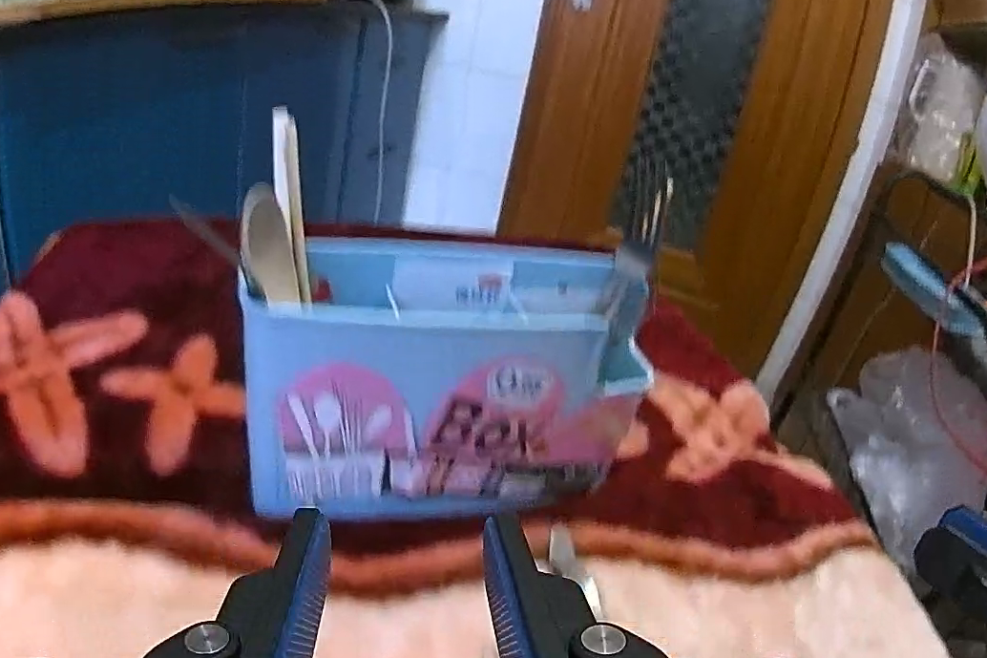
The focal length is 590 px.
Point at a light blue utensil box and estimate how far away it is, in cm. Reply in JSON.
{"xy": [435, 380], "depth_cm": 22.9}
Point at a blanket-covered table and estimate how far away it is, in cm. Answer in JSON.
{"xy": [120, 638], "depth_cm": 19.3}
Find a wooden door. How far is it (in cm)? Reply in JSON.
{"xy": [703, 8], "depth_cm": 107.3}
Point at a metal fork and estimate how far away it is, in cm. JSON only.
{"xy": [637, 250], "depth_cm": 27.9}
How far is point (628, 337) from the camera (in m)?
0.29
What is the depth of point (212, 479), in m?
0.27
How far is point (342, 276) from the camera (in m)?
0.26
